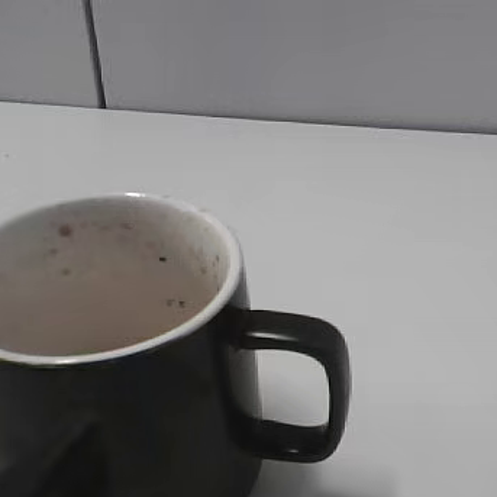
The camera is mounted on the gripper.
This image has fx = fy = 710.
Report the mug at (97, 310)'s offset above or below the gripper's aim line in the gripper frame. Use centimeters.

The TCP, moving up or down in the end effector's frame to center on the mug at (97, 310), needs to go 2.4 centimeters down.

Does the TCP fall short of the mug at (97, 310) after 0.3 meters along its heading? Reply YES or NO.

NO

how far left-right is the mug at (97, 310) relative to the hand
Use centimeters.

7.3 centimeters left to line up with the mug at (97, 310).

